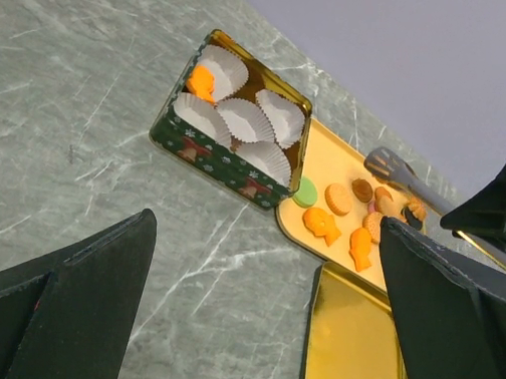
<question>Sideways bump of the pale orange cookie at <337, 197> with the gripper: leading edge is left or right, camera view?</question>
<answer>right</answer>
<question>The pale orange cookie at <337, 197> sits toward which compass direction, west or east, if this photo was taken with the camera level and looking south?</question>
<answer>west</answer>
